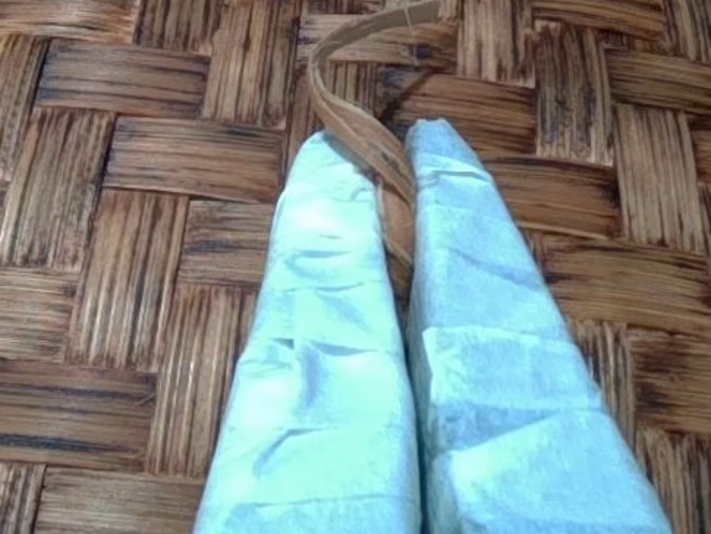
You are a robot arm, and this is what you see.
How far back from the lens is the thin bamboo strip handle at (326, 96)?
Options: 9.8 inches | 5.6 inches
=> 5.6 inches
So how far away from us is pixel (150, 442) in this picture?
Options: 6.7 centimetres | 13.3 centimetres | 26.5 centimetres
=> 13.3 centimetres
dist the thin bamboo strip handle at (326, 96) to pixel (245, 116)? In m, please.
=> 0.016 metres
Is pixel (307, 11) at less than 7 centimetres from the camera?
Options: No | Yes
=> No
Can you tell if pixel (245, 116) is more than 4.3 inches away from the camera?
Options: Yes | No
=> Yes
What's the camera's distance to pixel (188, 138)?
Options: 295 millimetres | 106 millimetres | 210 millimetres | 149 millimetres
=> 149 millimetres
